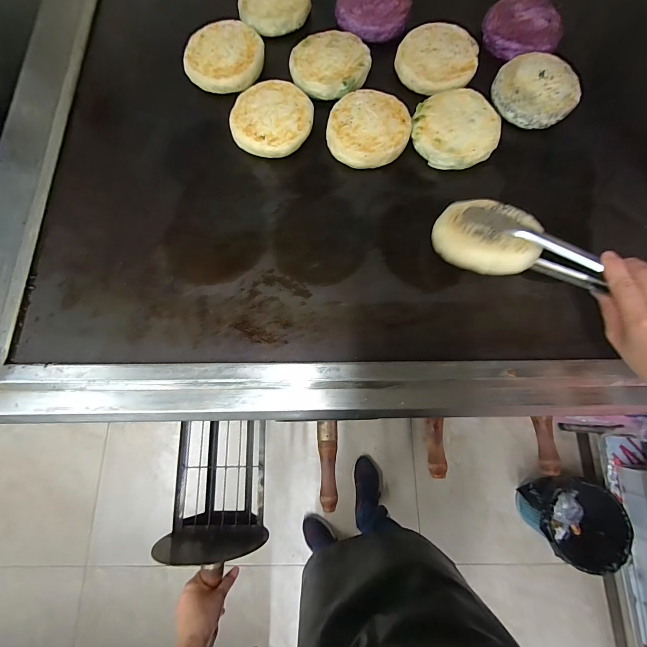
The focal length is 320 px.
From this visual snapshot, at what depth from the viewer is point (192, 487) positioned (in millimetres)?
591

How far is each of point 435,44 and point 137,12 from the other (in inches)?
20.35

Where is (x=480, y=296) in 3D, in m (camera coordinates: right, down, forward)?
(0.202, -0.035, 0.407)

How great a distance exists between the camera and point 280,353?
0.39m

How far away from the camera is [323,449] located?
1.864 ft

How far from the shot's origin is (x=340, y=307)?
0.41 m

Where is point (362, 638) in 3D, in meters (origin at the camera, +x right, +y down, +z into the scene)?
(0.060, 0.488, 0.491)

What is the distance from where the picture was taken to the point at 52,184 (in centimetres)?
46.2

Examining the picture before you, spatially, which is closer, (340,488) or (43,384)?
(43,384)

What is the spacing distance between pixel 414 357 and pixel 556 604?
1.39m

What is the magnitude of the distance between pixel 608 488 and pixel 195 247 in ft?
4.70

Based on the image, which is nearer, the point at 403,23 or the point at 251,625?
the point at 403,23

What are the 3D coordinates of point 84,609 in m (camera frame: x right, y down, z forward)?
(-0.879, 1.050, 1.164)

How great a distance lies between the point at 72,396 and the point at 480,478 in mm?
1295

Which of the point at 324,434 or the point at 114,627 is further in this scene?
the point at 114,627

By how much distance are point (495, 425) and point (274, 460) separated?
2.880 ft

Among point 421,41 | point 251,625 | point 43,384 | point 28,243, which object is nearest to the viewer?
point 43,384

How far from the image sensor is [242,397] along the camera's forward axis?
38.1cm

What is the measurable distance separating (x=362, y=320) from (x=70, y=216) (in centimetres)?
43.6

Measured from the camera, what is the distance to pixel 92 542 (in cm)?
121.7

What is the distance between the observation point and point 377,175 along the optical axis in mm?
465

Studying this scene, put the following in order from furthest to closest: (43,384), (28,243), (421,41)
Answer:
(421,41) → (28,243) → (43,384)

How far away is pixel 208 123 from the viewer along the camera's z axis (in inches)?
19.85
